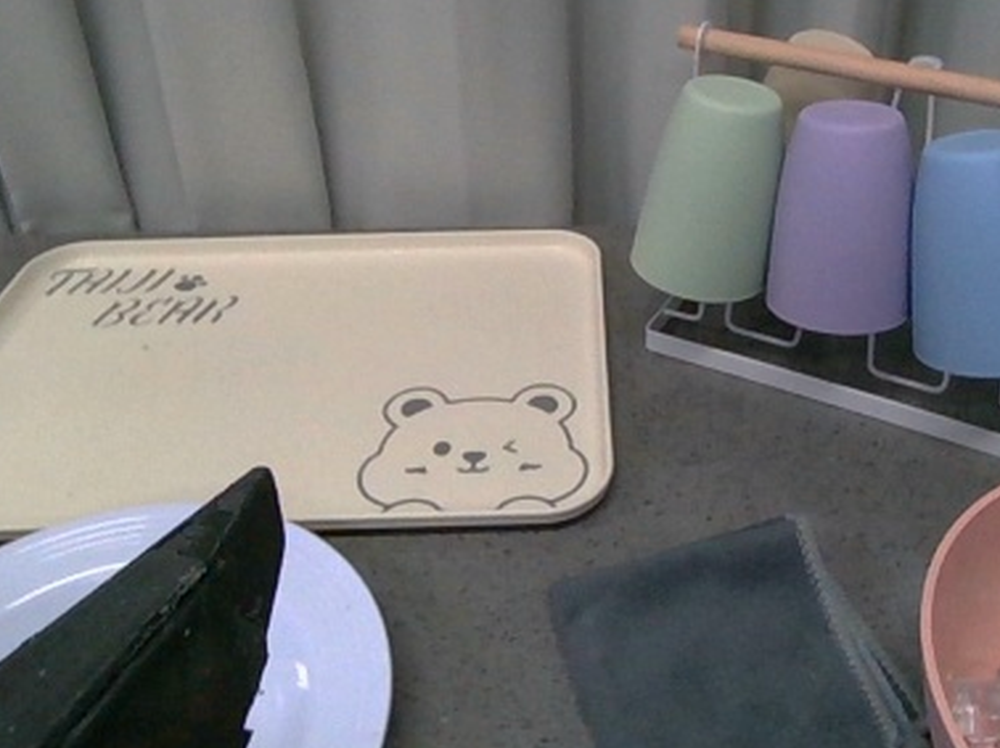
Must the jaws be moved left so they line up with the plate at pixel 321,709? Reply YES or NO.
YES
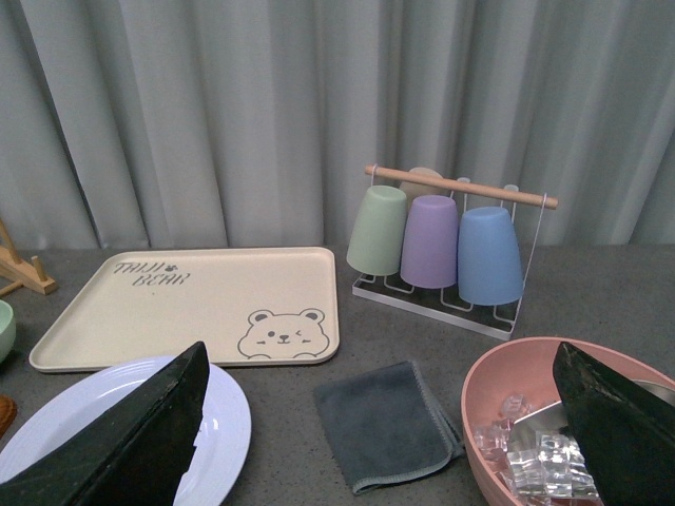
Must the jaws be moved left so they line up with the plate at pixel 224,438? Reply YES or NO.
YES
